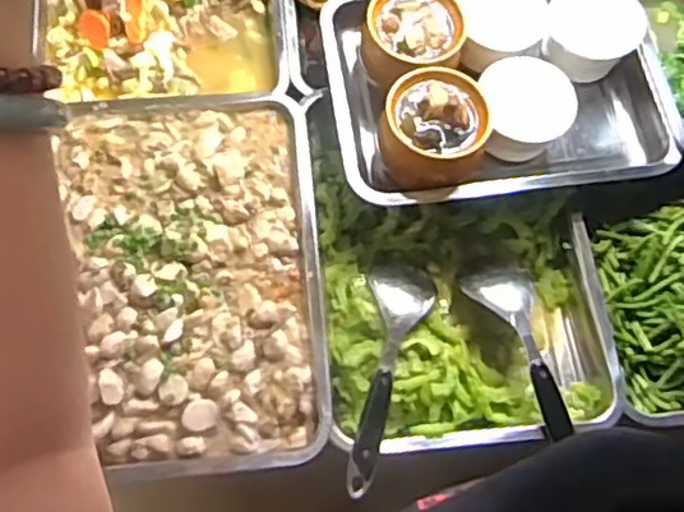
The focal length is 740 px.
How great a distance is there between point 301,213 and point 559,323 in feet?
0.955

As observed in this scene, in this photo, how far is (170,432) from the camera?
0.675 meters

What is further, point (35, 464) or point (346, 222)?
point (346, 222)

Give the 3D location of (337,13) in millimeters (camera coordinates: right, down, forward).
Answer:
(-5, -268, 798)

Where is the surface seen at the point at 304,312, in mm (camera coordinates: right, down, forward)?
(-37, 54, 728)

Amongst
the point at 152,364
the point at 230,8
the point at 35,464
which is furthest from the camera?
the point at 230,8

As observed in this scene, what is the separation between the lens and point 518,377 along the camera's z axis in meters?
0.755

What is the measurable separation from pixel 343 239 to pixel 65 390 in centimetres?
46.0

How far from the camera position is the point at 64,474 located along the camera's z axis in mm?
324

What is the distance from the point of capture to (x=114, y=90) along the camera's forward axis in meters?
0.809

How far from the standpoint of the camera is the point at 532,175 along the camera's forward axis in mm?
779

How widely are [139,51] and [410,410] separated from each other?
1.599 feet

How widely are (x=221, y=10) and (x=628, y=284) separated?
54.9 cm

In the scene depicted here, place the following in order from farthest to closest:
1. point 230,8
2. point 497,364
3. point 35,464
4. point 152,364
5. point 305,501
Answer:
1. point 305,501
2. point 230,8
3. point 497,364
4. point 152,364
5. point 35,464

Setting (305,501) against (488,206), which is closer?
(488,206)

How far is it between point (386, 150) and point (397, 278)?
0.437 ft

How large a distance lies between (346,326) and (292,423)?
0.361 feet

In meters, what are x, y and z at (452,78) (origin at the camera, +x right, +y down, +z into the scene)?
(0.109, -0.176, 0.725)

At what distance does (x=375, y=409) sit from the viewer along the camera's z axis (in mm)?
694

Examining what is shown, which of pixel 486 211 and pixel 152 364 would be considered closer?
pixel 152 364

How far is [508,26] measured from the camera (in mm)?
798

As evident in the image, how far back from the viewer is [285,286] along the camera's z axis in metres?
0.736

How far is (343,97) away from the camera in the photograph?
29.81 inches
